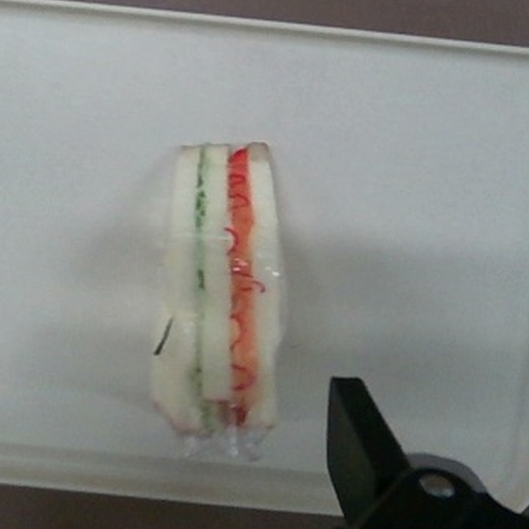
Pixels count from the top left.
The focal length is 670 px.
Q: Any idea how far the tray near (11, 182) is from the sandwich near (223, 298)? Answer in cm.
A: 13.5cm
Q: The sandwich near (223, 298) — depth? Answer in cm.
A: 29.4cm
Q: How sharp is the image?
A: Somewhat soft and grainy
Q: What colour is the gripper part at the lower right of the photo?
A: Black
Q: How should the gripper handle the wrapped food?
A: Grip it gently by its sides so the soft bread isn't squashed.
Q: What's the grasp width for the sandwich near (223, 298)? Answer in cm.
A: 5.9cm
